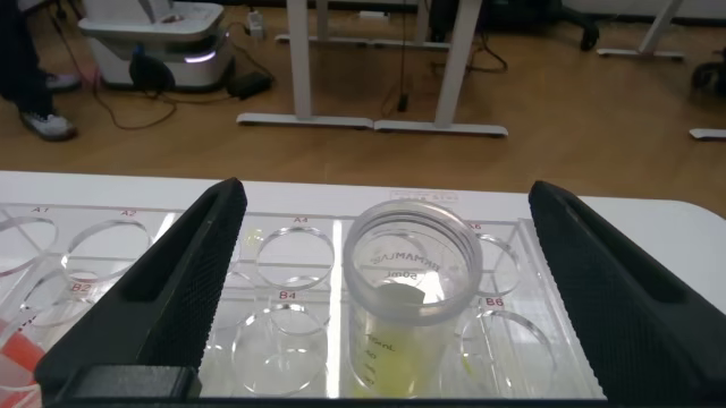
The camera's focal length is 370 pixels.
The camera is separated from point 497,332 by 19.7 centimeters.
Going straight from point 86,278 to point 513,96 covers 202.1 centimeters.
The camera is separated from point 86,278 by 21.0 centimeters.
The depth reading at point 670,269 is 23.7 centimeters.
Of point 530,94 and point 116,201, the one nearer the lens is point 116,201.
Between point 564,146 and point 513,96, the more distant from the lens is point 513,96.
